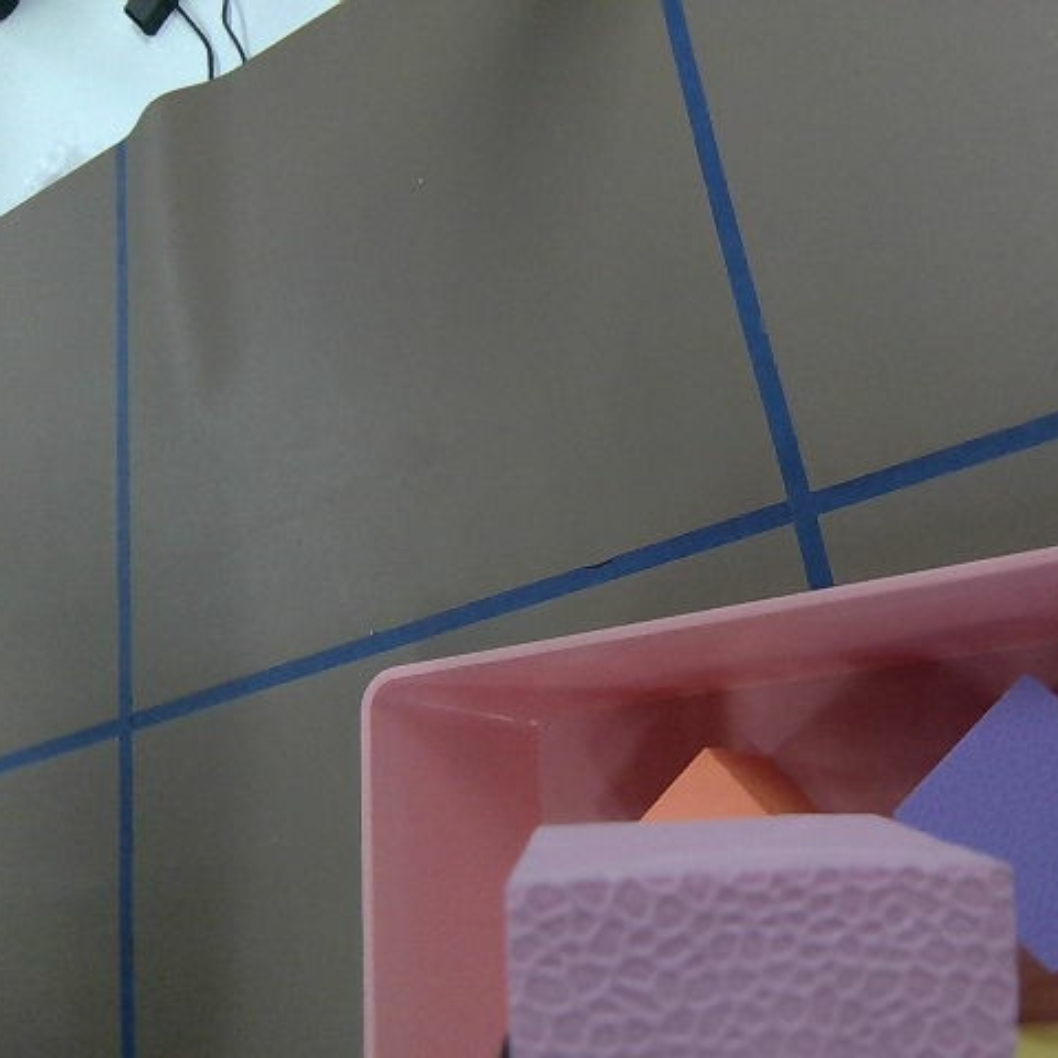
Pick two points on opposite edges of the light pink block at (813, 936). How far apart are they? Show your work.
True span: about 4.8 cm
Edge pixels: (510, 936), (1015, 936)
Span in pixels = 1015 - 510 = 505 px
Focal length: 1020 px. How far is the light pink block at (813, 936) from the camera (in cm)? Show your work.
Distance = focal length * true span / span in pixels = 1020 * 4.8 / 505 = 9.7 cm
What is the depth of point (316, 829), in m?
0.493
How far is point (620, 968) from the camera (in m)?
0.095
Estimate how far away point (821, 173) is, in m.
0.447
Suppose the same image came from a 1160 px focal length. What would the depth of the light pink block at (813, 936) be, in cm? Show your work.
Distance = focal length * true span / span in pixels = 1160 * 4.8 / 505 = 11.0 cm
